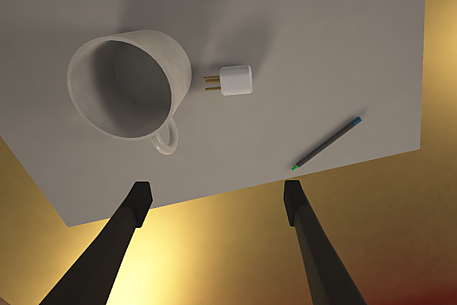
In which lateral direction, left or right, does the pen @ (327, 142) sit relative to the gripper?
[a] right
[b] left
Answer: [a] right
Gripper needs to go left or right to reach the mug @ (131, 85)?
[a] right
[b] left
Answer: [b] left
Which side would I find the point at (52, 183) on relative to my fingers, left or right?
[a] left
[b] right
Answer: [a] left
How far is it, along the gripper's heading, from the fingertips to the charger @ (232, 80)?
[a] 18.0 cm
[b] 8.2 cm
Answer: [a] 18.0 cm
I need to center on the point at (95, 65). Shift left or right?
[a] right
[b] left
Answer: [b] left
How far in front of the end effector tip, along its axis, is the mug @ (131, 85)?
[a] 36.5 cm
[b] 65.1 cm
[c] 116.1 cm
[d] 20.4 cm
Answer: [d] 20.4 cm
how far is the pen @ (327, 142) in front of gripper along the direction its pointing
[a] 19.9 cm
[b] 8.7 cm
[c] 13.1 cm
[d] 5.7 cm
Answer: [a] 19.9 cm
